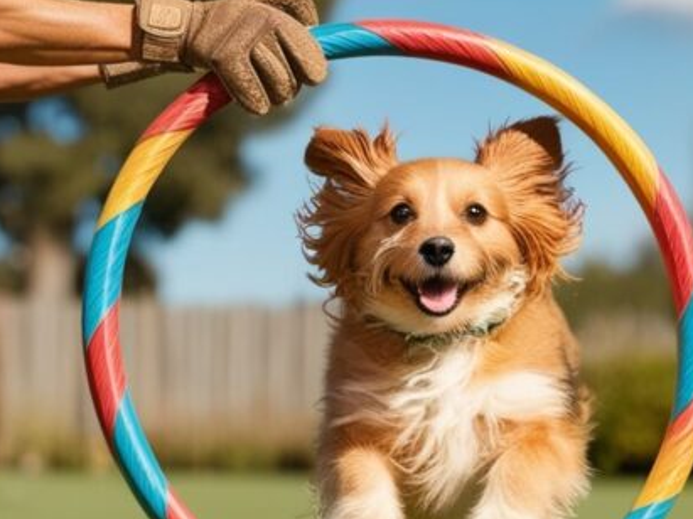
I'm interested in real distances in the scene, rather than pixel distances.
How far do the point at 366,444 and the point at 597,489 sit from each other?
1237 cm

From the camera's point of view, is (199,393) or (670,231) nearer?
(670,231)

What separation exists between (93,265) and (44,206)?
76.5ft

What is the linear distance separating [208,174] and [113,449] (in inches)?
963

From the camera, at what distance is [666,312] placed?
872 inches

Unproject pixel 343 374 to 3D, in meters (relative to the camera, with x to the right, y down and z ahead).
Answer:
(-0.01, 0.28, 3.93)

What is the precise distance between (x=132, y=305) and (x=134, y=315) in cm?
41

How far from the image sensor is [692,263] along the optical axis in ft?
11.8

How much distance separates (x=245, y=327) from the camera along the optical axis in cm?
1986

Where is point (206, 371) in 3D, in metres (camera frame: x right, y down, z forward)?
(-1.70, 1.37, 19.72)

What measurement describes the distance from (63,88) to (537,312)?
132 cm

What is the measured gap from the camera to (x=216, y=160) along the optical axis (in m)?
28.0

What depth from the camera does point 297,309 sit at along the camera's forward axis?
19881 mm

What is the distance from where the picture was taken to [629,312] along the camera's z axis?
822 inches

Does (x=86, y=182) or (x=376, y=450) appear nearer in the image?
(x=376, y=450)

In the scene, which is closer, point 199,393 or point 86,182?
point 199,393

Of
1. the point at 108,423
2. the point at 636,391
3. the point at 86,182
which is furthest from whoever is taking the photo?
the point at 86,182

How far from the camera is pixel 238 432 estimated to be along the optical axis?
19.3 metres

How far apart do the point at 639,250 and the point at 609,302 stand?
2771 millimetres

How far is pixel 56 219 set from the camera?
88.3 feet

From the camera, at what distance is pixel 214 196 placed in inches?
1092

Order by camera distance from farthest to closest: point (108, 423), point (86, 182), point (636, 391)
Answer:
1. point (86, 182)
2. point (636, 391)
3. point (108, 423)

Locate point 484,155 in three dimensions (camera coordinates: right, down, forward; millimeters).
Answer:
(342, -256, 3989)
